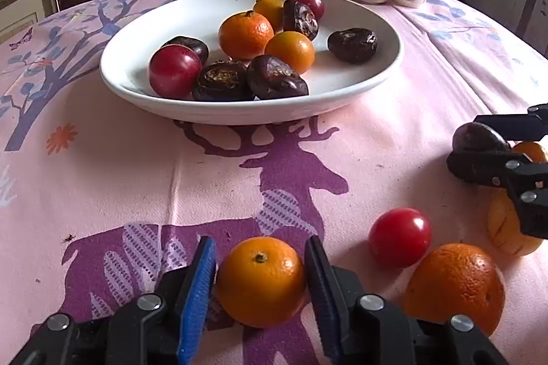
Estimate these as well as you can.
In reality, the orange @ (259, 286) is 0.032 m wide.
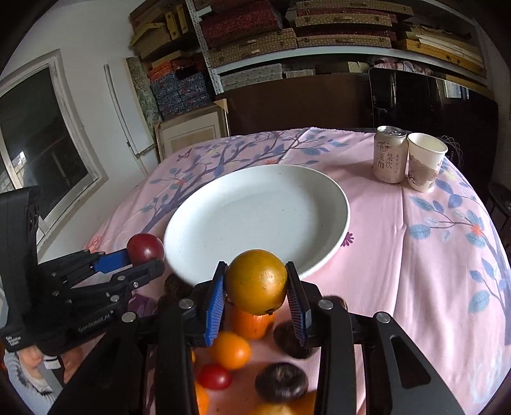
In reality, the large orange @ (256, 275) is 0.033 m wide.
